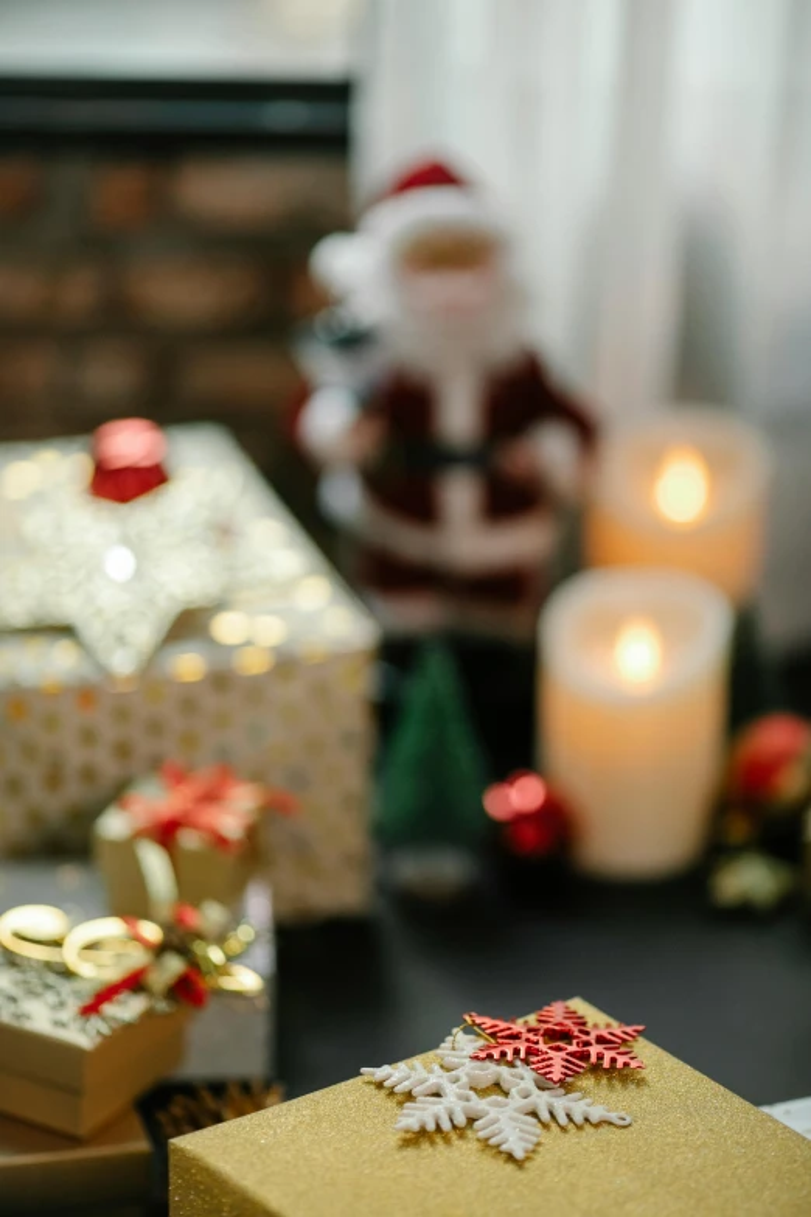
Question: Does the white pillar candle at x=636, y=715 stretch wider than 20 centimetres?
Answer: No

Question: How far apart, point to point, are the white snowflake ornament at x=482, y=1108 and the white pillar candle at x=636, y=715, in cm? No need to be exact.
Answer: Around 33 centimetres.

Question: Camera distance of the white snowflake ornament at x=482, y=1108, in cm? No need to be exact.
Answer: Its depth is about 72 centimetres.

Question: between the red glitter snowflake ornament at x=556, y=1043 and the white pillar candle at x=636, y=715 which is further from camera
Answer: The more distant is the white pillar candle.

